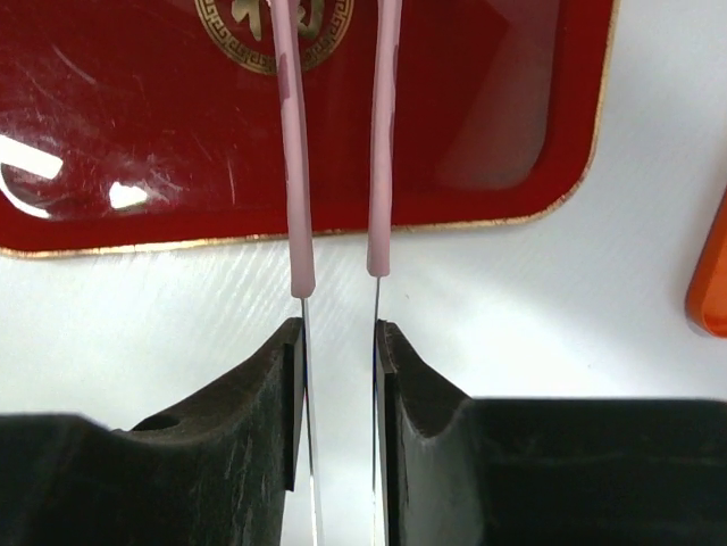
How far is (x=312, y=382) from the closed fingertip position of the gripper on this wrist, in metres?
0.101

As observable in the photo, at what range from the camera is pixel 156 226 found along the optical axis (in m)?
0.189

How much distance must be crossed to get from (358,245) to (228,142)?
6.8 centimetres

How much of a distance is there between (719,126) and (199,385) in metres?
0.266

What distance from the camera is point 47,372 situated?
21.6 centimetres

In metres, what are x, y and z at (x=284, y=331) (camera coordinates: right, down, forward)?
(-0.021, 0.016, 0.131)

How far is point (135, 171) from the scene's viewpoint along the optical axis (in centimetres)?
18.6

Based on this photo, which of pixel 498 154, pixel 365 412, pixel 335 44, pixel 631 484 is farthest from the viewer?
pixel 365 412

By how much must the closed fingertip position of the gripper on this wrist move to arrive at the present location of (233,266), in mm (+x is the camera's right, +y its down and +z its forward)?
(-50, -21, 61)

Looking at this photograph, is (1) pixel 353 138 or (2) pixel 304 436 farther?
(2) pixel 304 436

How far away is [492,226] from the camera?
0.732 feet

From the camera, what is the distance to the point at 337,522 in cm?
28.3

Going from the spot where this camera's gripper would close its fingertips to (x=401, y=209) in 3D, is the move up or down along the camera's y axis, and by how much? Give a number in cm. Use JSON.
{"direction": "up", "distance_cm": 4.4}

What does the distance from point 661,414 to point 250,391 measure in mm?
70

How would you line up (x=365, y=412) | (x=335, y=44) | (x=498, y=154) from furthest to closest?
(x=365, y=412)
(x=498, y=154)
(x=335, y=44)

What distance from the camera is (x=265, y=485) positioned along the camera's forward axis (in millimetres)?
84

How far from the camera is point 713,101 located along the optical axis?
215 mm

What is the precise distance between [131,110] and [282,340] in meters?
0.113

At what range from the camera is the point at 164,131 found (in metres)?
0.182

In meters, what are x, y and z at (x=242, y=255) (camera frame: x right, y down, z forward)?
(-0.051, -0.008, 0.209)

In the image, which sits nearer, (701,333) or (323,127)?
(323,127)

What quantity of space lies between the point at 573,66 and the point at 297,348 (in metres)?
0.155

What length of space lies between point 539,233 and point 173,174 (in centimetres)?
16.1

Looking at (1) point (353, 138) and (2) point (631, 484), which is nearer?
(2) point (631, 484)

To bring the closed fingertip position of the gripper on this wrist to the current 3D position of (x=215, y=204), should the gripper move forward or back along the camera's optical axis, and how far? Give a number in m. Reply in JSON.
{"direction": "forward", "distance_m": 0.046}

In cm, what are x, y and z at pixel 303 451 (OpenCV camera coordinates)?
(-3.1, 9.3, 25.8)

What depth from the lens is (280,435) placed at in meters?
0.099
